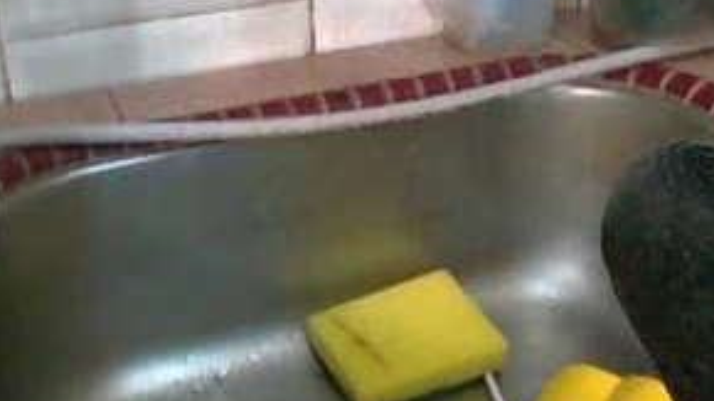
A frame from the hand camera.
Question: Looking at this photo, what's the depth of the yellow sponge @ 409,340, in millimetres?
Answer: It's 555 millimetres away.

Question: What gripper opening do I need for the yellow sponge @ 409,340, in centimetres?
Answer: I'd put it at 6.6 centimetres.

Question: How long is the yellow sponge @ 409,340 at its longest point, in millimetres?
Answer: About 95 millimetres.

